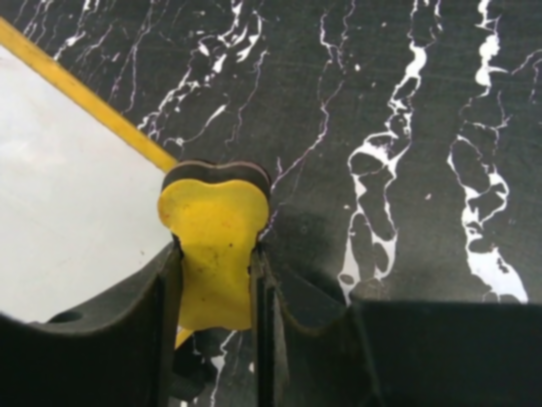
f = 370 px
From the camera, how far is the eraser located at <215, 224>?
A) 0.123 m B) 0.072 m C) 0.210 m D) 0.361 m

A

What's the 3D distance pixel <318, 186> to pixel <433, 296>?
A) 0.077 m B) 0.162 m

A

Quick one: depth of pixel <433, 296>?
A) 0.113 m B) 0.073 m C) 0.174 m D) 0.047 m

C

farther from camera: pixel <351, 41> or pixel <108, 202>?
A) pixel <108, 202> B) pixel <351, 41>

B

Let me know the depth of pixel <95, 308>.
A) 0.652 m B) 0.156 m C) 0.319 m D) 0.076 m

D

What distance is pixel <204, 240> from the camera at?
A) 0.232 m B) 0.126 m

B

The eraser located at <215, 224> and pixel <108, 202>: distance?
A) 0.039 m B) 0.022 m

A

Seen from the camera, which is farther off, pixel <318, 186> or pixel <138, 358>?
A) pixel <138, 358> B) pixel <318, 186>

B

